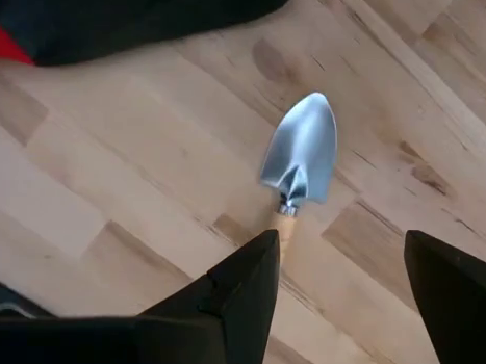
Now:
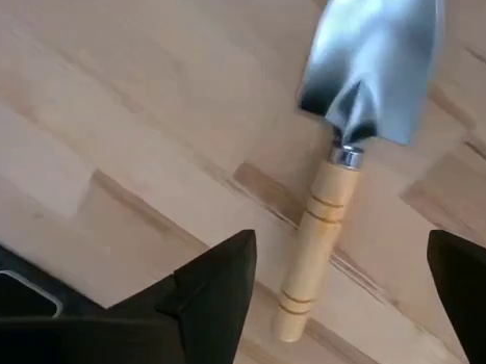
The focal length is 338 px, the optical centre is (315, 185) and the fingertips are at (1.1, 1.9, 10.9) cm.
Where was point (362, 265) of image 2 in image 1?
[299, 284]
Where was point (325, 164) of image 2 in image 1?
[275, 214]
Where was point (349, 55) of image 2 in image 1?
[290, 151]
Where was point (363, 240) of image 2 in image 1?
[299, 266]
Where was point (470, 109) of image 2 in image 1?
[357, 183]
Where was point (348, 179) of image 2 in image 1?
[289, 223]
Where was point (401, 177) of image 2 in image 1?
[320, 223]
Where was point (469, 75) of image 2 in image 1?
[355, 164]
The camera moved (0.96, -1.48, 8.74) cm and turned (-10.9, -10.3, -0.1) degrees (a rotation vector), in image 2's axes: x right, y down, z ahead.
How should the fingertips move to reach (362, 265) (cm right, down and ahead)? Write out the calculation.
In image 1: (299, 284)
Lens distortion: small
Without the rotation = (299, 284) rotated by (10.9, 10.3, 0.1) degrees = (360, 217)
Parallax in y = 217 - 265 = -48 px
Pixels from centre = 217 - 185 = 32 px
Depth = (focal length * move down - pixels from centre * move ahead) / parallax = (338 * (-1.48) - 32 * 8.74) / (-48) = (-500.24 - 279.68) / (-48) = -779.92 / (-48) = 16.2 cm
Right of the camera = (x - centre x) * depth / focal length = (362 - 315) * 16.2 / 338 = 2.3 cm
Down from the camera = (y - centre y) * depth / focal length = (265 - 185) * 16.2 / 338 = 3.8 cm
From the fingertips = (right, down, depth) - fingertips = (2.3, 3.8, 16.2) - (1.1, 1.9, 10.9) = (1.2, 1.9, 5.3) cm
Between the fingers? no
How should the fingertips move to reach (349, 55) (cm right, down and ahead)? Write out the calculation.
In image 1: (290, 151)
Lens distortion: small
Without the rotation = (290, 151) rotated by (10.9, 10.3, 0.1) degrees = (351, 84)
Parallax in y = 84 - 55 = 29 px
Pixels from centre = 84 - 185 = -101 px
Depth = (focal length * move down - pixels from centre * move ahead) / parallax = (338 * (-1.48) - (-101) * 8.74) / 29 = (-500.24 - (-882.74)) / 29 = 382.5 / 29 = 13.2 cm
Right of the camera = (x - centre x) * depth / focal length = (349 - 315) * 13.2 / 338 = 1.3 cm
Down from the camera = (y - centre y) * depth / focal length = (55 - 185) * 13.2 / 338 = -5.1 cm
From the fingertips = (right, down, depth) - fingertips = (1.3, -5.1, 13.2) - (1.1, 1.9, 10.9) = (0.2, -7.0, 2.3) cm
Between the fingers? no
